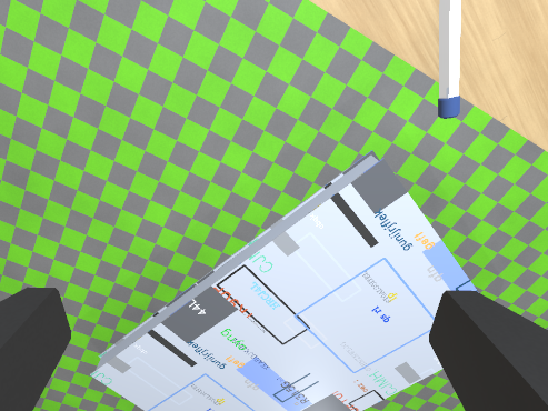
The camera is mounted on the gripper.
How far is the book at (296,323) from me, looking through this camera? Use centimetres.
21.4 cm, roughly.
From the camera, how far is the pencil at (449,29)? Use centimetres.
Roughly 16.1 cm.
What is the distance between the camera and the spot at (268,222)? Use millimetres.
The spot at (268,222) sits about 202 mm away.
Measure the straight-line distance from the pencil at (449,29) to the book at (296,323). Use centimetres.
About 17.2 cm.
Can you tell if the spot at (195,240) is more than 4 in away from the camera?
Yes.
